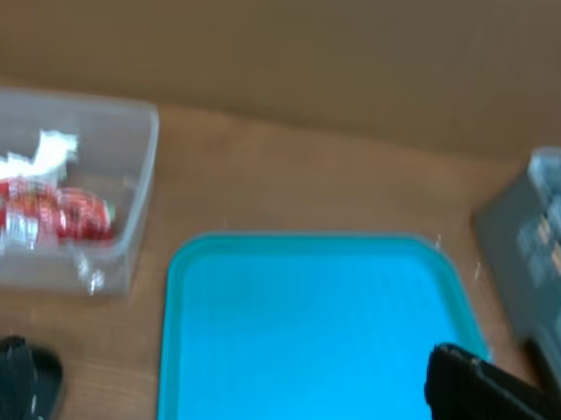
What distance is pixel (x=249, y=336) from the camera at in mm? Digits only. 390
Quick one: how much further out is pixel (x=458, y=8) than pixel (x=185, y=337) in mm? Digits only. 97
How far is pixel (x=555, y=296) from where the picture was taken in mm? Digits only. 409
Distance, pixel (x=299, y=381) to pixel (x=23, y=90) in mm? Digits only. 549
